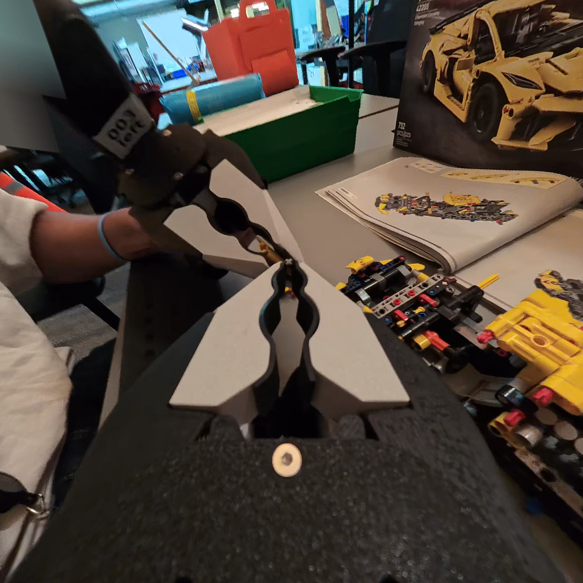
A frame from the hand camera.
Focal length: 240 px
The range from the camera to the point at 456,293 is 24 cm.
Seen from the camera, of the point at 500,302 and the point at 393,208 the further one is the point at 393,208.
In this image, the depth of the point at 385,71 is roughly 95 cm.
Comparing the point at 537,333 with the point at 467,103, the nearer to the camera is the point at 537,333.
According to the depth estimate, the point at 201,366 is 7 cm from the camera.
